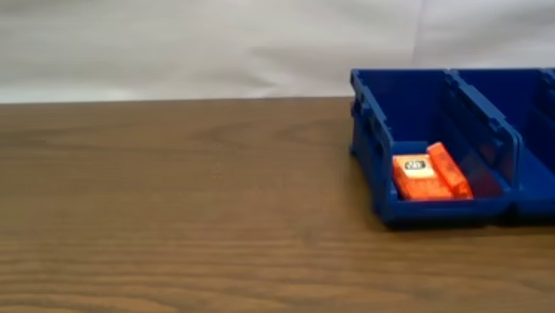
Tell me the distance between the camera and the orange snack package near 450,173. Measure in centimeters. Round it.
39

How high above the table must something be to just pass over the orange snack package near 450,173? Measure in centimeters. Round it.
4

